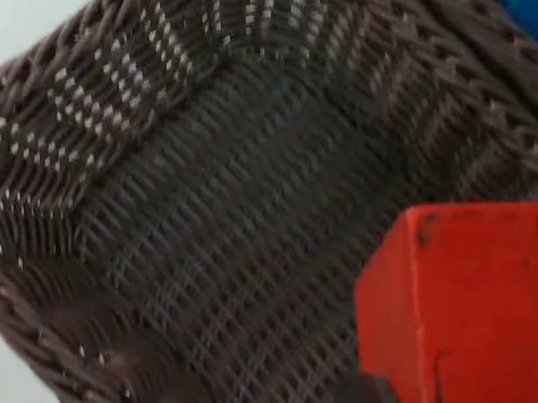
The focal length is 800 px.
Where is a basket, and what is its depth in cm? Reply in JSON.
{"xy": [160, 196], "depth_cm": 34.1}
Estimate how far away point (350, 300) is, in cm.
33.1
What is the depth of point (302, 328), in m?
0.328
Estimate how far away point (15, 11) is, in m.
0.376
